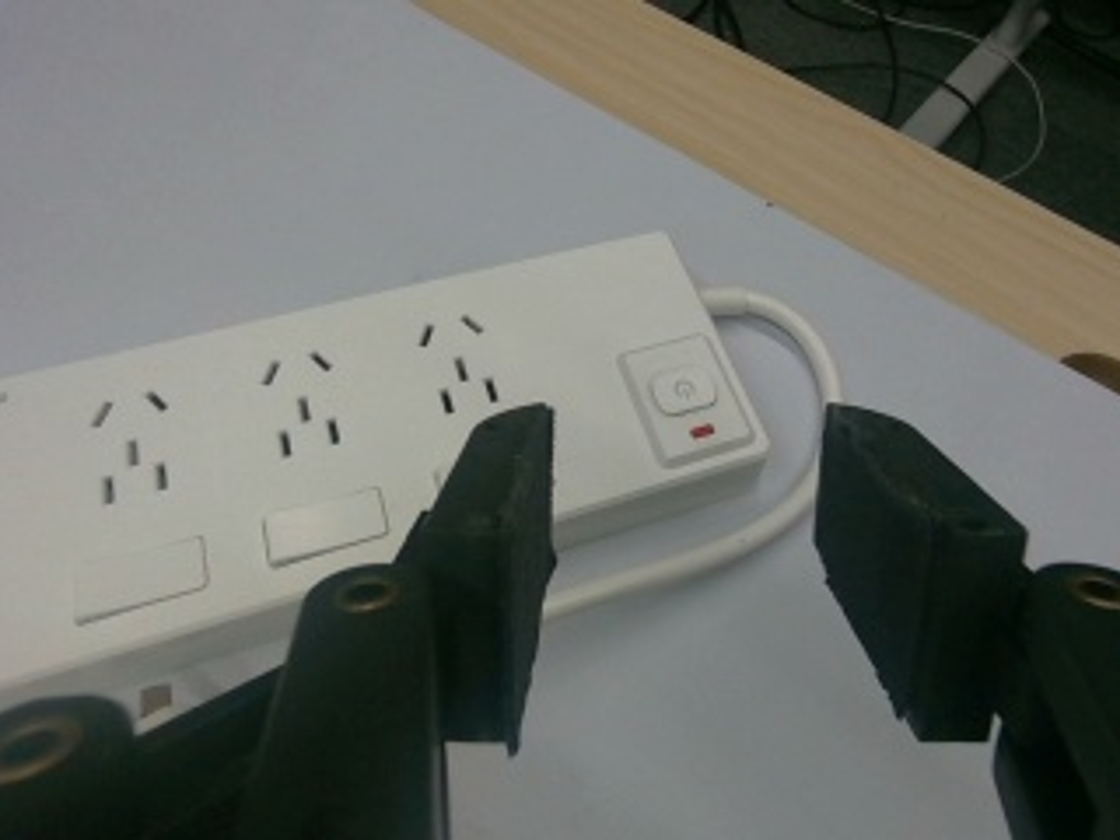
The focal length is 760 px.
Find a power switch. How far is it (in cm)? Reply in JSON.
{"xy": [677, 383], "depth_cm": 22.0}
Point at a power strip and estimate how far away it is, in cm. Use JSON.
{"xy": [169, 477], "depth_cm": 19.6}
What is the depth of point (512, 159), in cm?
29.6
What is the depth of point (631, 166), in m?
0.299
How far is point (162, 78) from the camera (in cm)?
30.3
